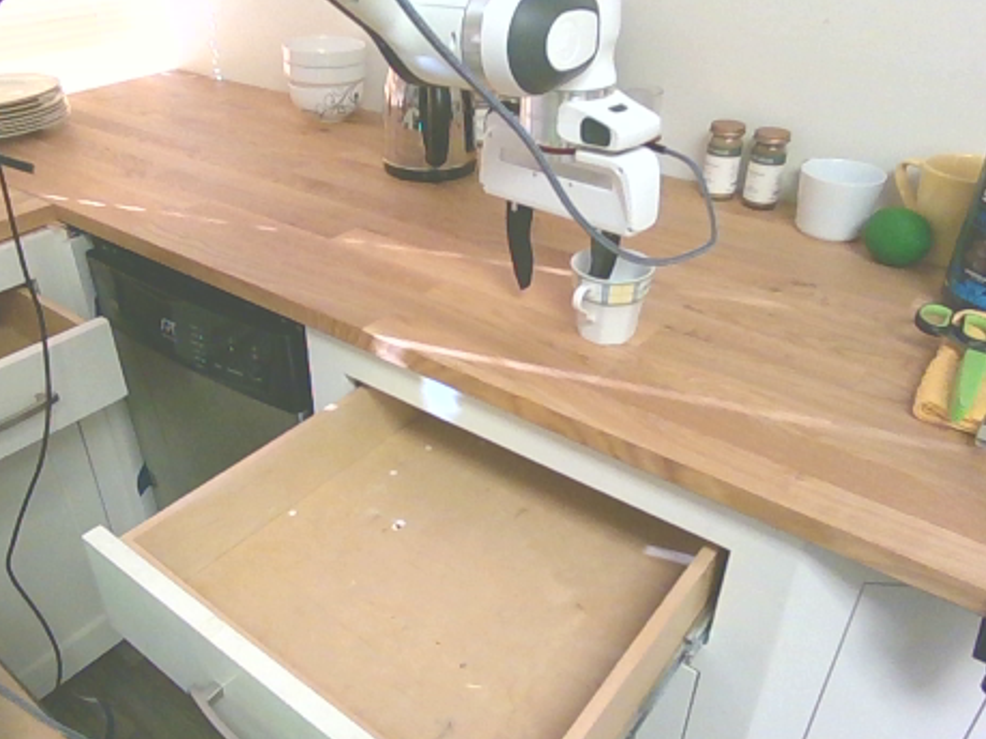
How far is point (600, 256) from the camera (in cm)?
80.4
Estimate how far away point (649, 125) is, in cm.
73.3
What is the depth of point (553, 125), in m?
0.75
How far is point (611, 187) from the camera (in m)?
0.76
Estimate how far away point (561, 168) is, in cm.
79.5
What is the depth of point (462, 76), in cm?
69.2
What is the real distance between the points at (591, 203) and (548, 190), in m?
0.05
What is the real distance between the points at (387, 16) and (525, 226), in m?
0.27
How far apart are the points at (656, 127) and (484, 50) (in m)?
0.18
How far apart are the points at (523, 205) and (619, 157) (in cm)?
14.5
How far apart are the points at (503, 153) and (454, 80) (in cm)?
15.1
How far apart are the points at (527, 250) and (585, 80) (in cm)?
19.9
